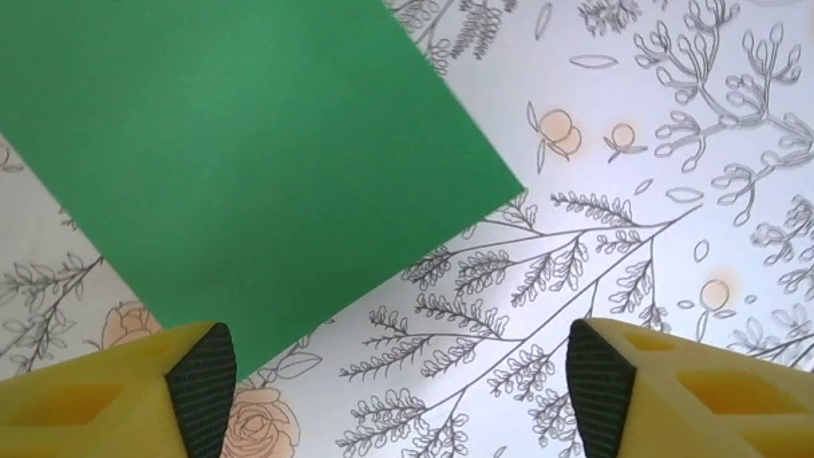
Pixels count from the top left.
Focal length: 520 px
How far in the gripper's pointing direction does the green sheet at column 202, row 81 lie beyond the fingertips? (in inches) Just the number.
1.8
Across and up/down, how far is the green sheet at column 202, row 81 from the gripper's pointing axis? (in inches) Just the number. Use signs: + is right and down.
(-1.8, -1.3)
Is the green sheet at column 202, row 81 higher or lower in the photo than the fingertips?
higher
